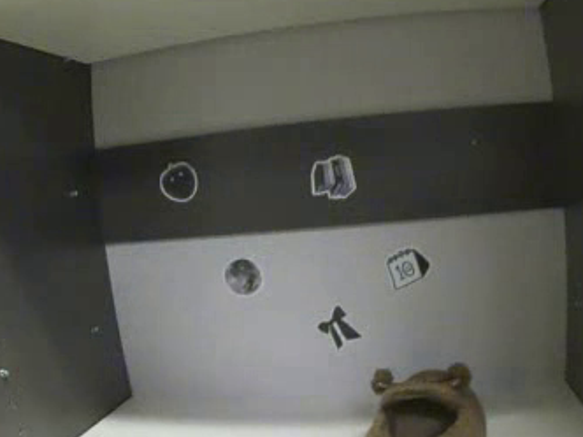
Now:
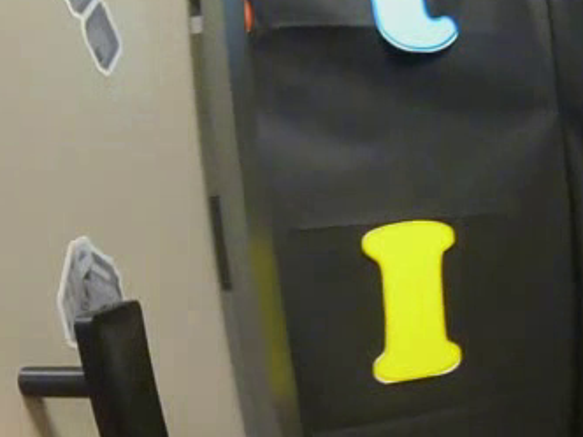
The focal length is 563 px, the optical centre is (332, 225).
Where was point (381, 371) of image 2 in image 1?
out of view
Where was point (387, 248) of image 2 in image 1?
out of view
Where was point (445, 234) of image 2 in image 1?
out of view
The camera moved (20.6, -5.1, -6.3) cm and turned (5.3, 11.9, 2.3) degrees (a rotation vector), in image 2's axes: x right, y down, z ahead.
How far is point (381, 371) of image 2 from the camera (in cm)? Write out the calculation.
Same point in image 1: out of view, so can't triangulate
Estimated depth ≈ 100.6 cm
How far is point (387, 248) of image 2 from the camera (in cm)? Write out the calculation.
Same point in image 1: out of view, so can't triangulate
Estimated depth ≈ 102.2 cm
